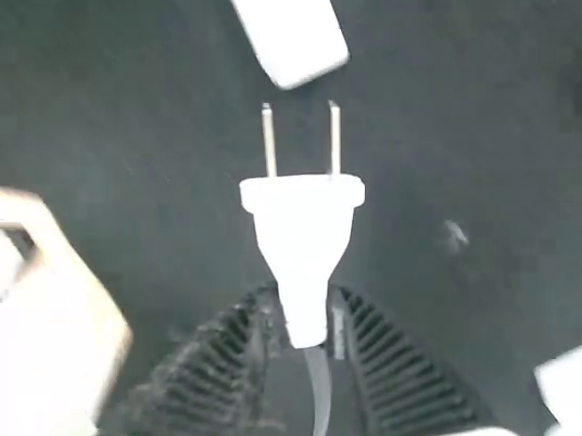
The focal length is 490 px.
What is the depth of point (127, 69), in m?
0.18
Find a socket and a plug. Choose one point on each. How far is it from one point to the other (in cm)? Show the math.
Socket: pixel (285, 23), depth: about 18.5 cm
Plug: pixel (301, 221), depth: about 11.5 cm
Gap across the image: about 7.7 cm
Depth gap = 18.5 - 11.5 = 7.0 cm
Straight-line distance = sqrt(gap across the image^2 + depth gap^2) = sqrt(7.7^2 + 7.0^2) = 10.4 cm
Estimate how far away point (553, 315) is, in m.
0.28
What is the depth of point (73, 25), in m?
0.18
